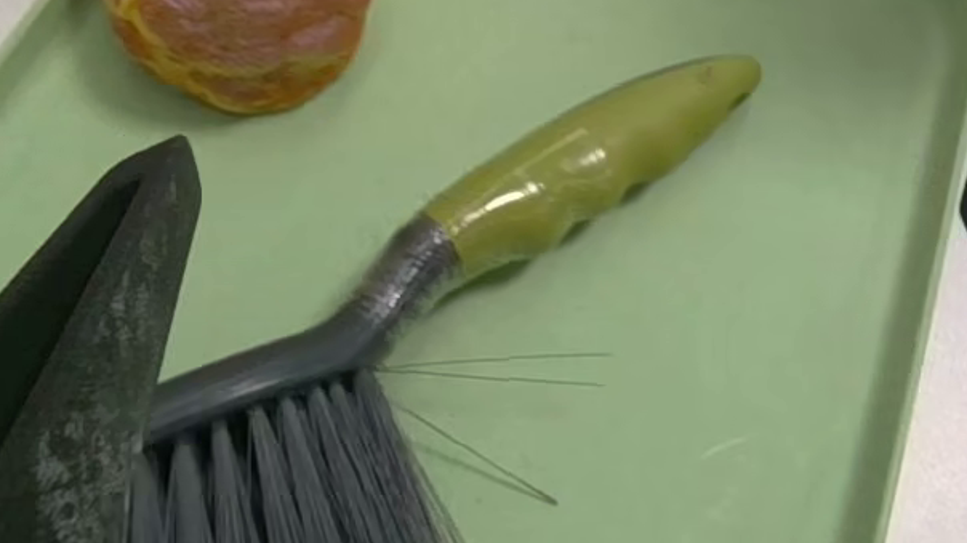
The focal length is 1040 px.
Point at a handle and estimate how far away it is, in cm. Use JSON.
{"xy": [618, 141], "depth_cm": 27.8}
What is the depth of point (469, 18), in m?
0.32
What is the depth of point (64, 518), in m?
0.08
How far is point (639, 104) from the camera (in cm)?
28.3
